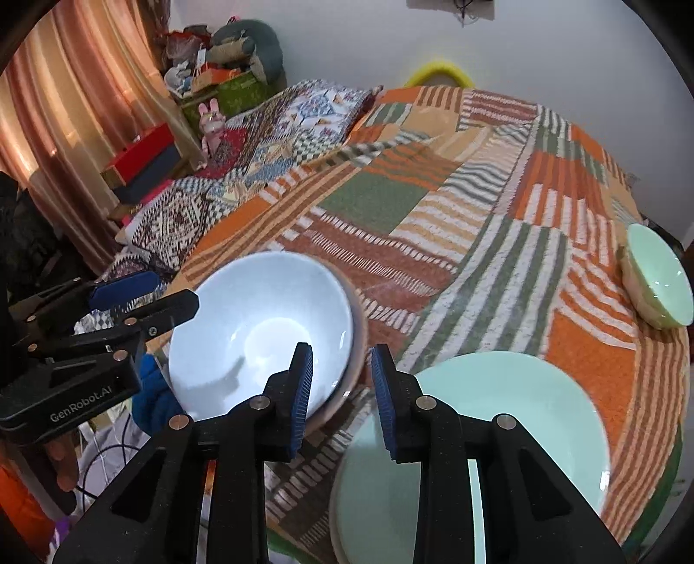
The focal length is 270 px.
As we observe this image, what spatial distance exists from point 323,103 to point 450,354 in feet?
2.193

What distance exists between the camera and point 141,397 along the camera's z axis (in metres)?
0.207

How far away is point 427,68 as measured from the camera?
3.064ft

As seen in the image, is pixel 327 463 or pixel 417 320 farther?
pixel 417 320

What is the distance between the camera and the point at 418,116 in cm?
50.7

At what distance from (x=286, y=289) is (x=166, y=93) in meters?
1.660

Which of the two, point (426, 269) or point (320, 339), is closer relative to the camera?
point (320, 339)

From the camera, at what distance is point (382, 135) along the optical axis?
1.583 ft

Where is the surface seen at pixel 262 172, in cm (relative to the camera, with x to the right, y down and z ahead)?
(-18.0, -27.2, 56.9)

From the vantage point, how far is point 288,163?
1.824ft

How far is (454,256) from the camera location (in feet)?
0.788

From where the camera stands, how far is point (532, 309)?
176mm

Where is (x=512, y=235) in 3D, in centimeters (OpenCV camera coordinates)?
(18.1, -5.5, 23.4)

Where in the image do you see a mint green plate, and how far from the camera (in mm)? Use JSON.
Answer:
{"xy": [542, 412], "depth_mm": 130}

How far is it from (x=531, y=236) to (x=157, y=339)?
0.424m

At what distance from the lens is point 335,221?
307mm

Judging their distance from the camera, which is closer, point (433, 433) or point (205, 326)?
point (433, 433)

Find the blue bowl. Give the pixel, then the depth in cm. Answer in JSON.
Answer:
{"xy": [260, 334], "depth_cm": 19.5}

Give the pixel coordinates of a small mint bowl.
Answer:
[659,278]

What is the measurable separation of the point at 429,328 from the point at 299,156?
1.591 feet
